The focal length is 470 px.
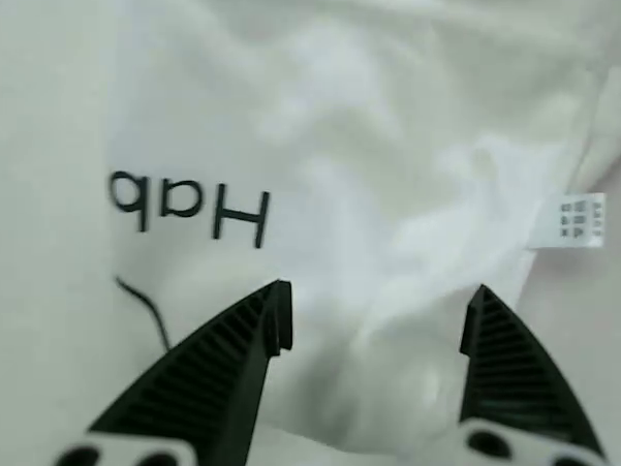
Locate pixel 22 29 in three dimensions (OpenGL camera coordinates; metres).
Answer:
(-0.111, 0.079, -0.181)

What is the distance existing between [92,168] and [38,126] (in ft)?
0.09

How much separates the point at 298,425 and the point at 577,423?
0.15 m

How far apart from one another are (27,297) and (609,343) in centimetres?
23.8

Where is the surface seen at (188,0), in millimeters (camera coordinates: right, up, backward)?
(-42, 81, -163)

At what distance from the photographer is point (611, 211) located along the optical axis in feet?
0.51

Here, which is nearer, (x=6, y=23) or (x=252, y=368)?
(x=252, y=368)

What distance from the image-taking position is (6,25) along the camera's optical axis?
0.596ft

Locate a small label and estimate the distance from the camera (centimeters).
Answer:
[578, 218], 15.7 centimeters

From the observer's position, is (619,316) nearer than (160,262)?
Yes

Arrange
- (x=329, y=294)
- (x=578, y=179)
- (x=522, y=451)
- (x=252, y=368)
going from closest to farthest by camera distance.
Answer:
(x=522, y=451) → (x=252, y=368) → (x=578, y=179) → (x=329, y=294)

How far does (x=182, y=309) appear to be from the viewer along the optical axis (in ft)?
0.66

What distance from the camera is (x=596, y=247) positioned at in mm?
158

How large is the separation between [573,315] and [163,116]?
0.548ft

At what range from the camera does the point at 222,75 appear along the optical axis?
16.8 cm

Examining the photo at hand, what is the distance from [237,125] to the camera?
17.2 cm

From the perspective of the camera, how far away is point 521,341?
100 millimetres

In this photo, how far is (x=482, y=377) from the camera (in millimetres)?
91
